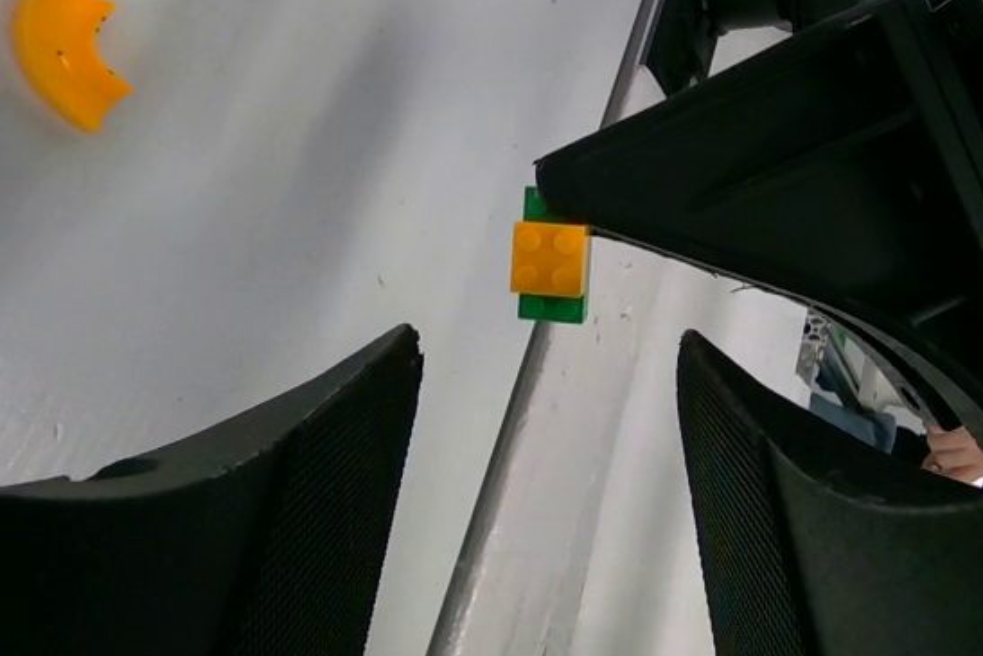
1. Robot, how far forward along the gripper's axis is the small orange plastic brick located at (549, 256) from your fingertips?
0.7in.
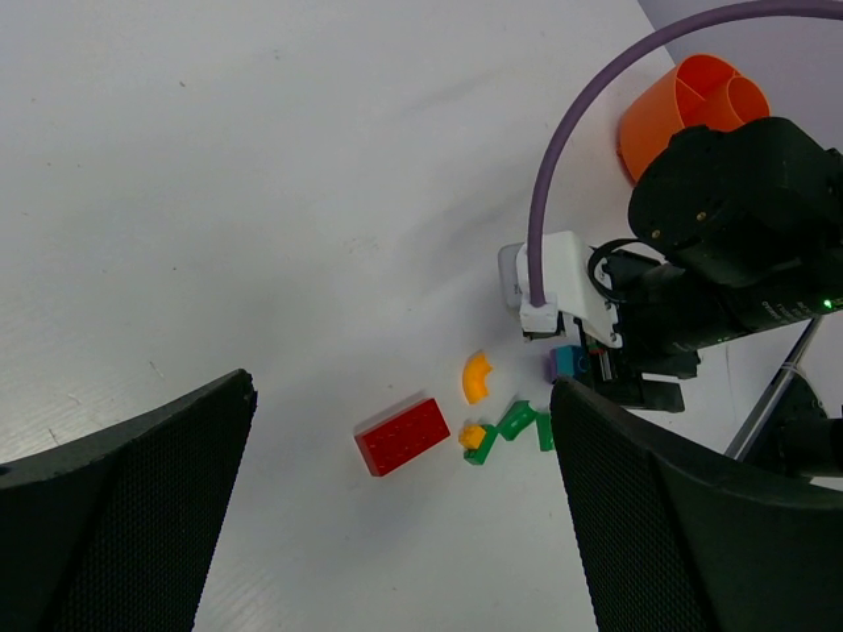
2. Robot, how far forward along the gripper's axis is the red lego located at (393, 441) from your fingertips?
3.3in.
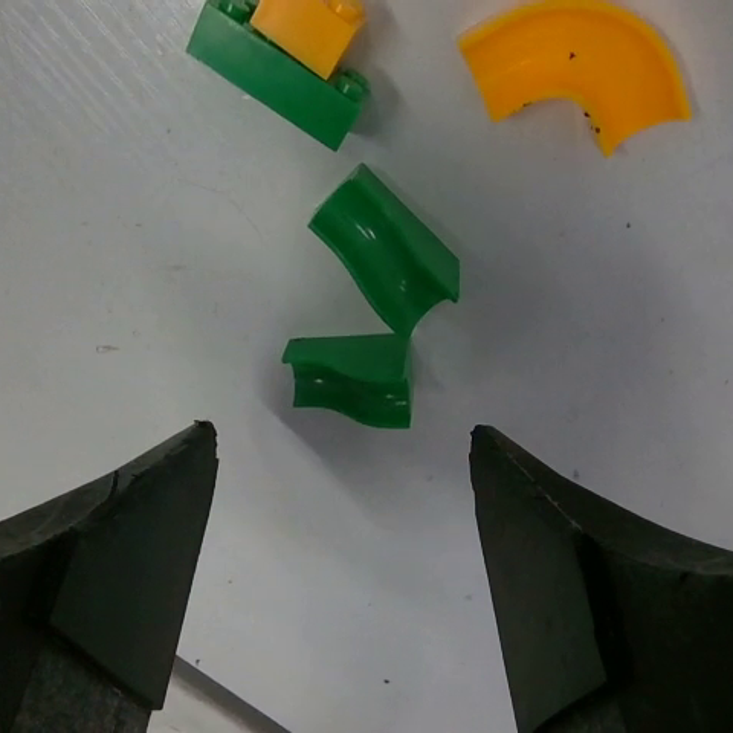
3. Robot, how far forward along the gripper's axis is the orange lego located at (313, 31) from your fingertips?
1.0in.
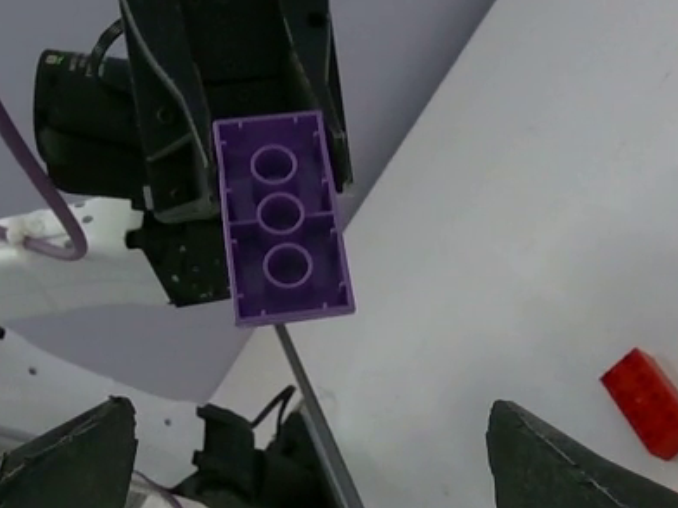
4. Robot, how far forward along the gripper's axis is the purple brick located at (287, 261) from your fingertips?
2.1in.
